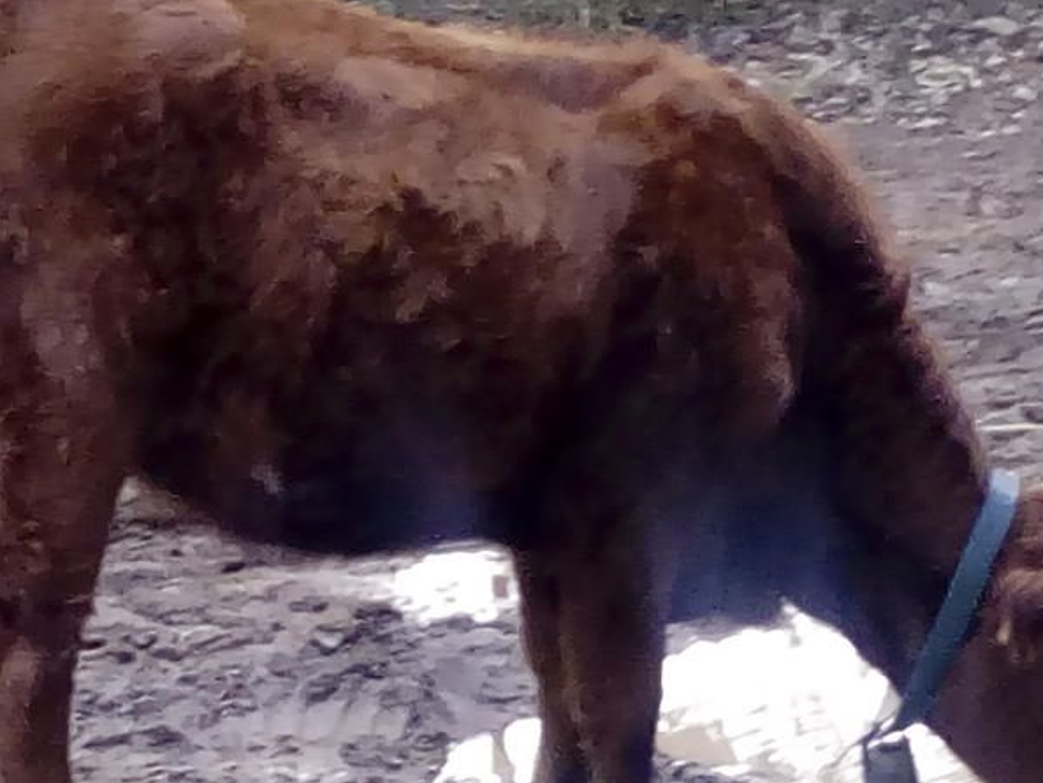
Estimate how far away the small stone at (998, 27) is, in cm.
1077.3
